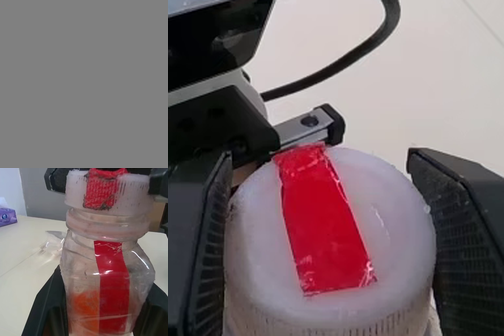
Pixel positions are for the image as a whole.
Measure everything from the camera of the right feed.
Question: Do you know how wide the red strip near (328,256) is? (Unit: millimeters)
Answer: 12 millimeters.

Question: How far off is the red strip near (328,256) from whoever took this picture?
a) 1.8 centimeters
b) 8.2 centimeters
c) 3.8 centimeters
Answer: b) 8.2 centimeters

